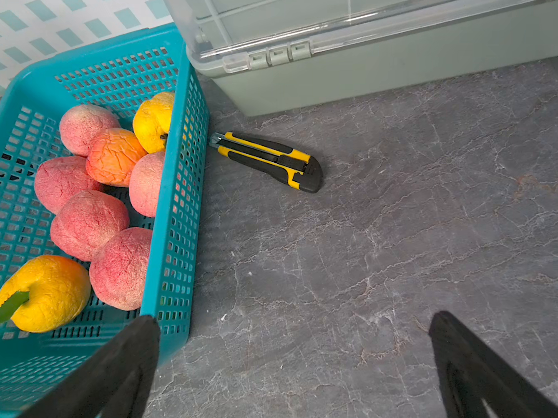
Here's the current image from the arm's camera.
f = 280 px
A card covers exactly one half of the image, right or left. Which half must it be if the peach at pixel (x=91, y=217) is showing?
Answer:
Right.
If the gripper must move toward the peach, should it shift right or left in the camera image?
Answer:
Left.
